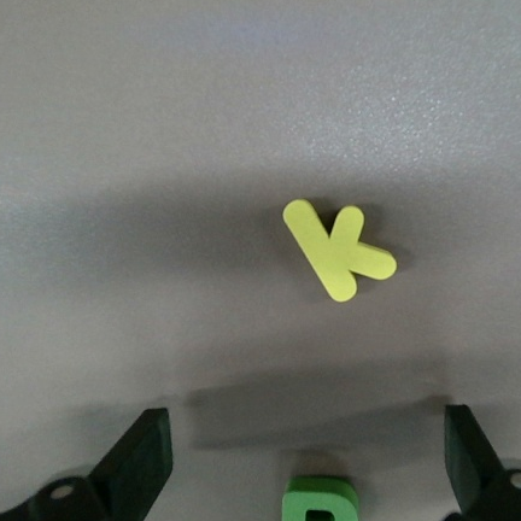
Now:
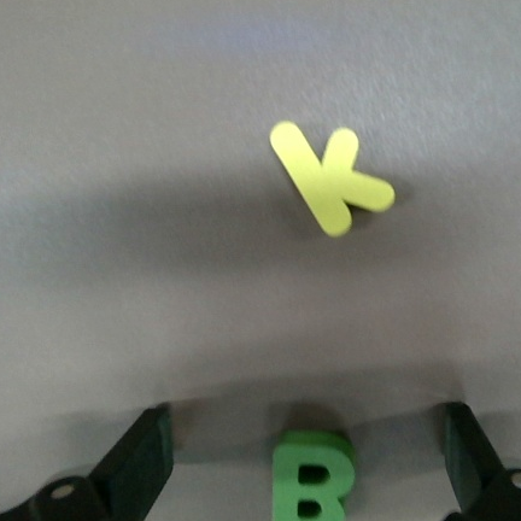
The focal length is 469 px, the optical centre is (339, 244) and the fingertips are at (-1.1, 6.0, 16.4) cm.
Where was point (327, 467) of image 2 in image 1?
[333, 512]
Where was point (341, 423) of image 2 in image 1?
[345, 467]
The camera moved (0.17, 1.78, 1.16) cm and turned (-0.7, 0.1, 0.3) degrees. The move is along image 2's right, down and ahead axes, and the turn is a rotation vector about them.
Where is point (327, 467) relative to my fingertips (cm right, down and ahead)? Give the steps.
In image 1: (333, 512)
Lens distortion: small
Corrected for the turn = (333, 512) rotated by (0.7, -0.1, -0.3) degrees = (334, 504)
Parallax in y = 504 - 467 = 37 px
Pixels from centre = 504 - 244 = 260 px
Depth = (focal length * move down - pixels from centre * move ahead) / parallax = (469 * 1.78 - 260 * 1.16) / 37 = (834.82 - 301.6) / 37 = 533.22 / 37 = 14.4 cm
Right of the camera = (x - centre x) * depth / focal length = (327 - 339) * 14.4 / 469 = -0.4 cm
Down from the camera = (y - centre y) * depth / focal length = (467 - 244) * 14.4 / 469 = 6.8 cm
Offset = (right, down, depth) - fingertips = (-0.4, 6.8, 14.4) - (-1.1, 6.0, 16.4) = (0.7, 0.8, -2.0) cm
Would the fingertips close on that exact spot? yes
